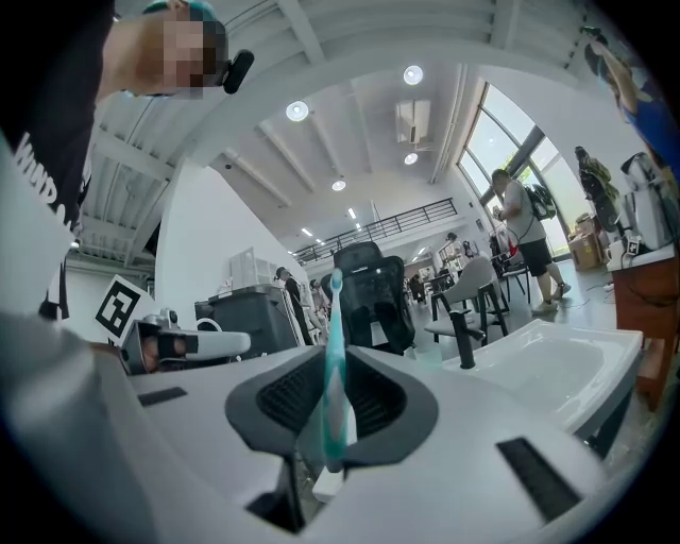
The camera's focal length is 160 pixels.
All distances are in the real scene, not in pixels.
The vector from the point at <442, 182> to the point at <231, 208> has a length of 7.14 meters.
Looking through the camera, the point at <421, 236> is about 5.32 meters away.
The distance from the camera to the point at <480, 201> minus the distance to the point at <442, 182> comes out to -1.42 meters.
